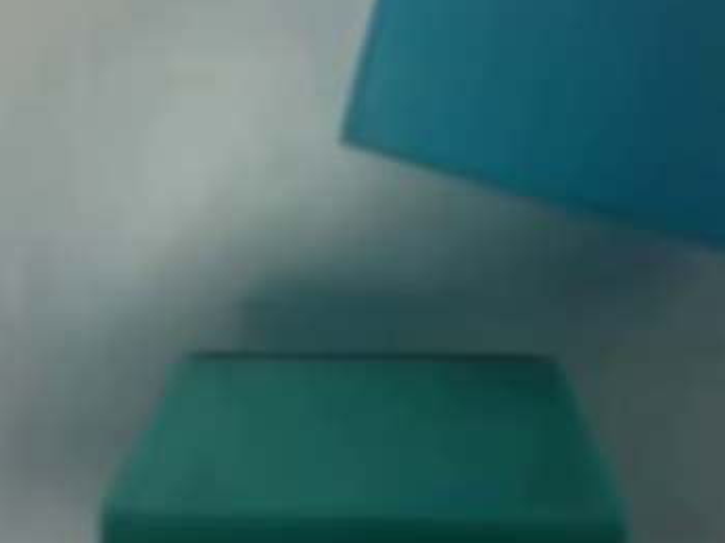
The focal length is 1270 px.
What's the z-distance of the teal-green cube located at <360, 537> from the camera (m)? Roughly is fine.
0.11 metres, roughly.
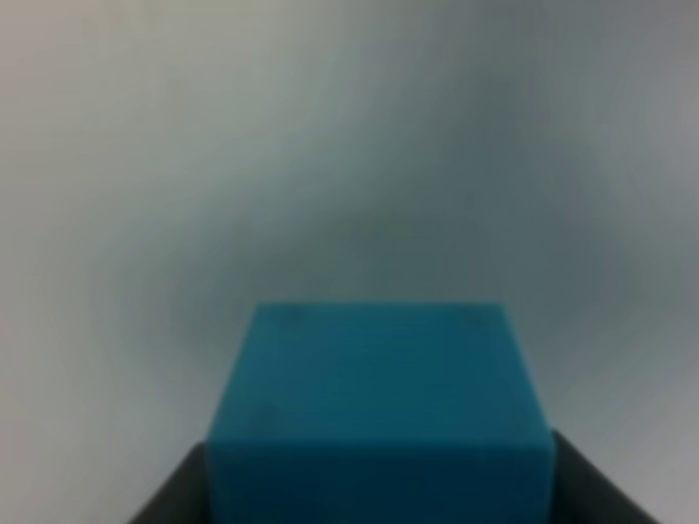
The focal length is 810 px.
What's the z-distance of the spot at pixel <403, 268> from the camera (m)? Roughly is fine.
0.20 metres, roughly.
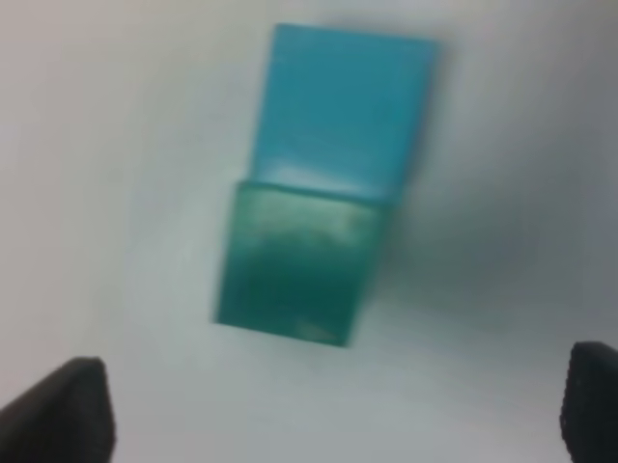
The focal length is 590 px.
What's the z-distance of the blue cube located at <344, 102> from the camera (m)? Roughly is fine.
0.15 metres, roughly.
